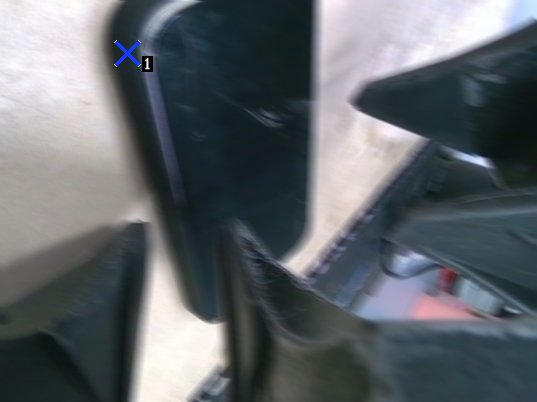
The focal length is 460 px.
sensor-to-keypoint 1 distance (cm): 12
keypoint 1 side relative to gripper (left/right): left
